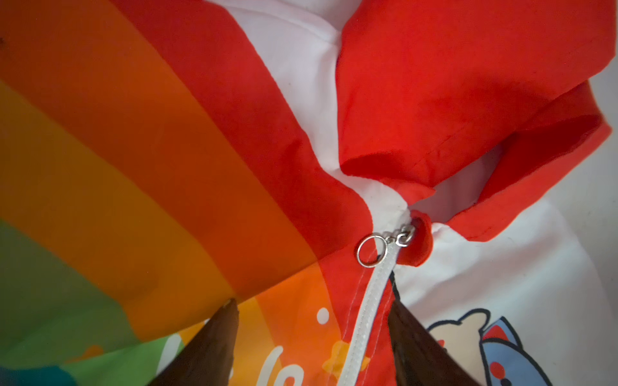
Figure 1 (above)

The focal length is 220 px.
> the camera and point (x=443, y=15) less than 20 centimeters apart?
Yes
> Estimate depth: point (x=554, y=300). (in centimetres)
16.2
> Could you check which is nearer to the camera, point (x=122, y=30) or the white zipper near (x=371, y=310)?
point (x=122, y=30)
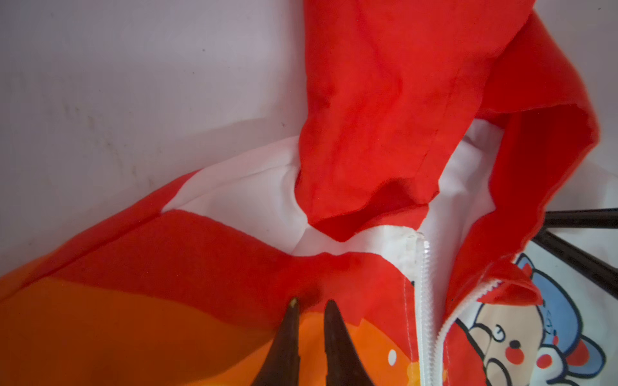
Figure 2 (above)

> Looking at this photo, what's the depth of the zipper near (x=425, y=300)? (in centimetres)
14.5
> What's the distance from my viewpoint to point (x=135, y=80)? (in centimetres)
9.7
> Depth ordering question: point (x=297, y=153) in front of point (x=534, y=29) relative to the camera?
Yes
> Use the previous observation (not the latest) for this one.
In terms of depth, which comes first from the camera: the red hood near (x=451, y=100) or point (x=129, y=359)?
point (x=129, y=359)
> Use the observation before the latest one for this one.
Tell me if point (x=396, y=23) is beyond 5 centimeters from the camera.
Yes
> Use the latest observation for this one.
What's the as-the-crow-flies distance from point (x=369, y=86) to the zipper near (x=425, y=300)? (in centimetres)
13.3
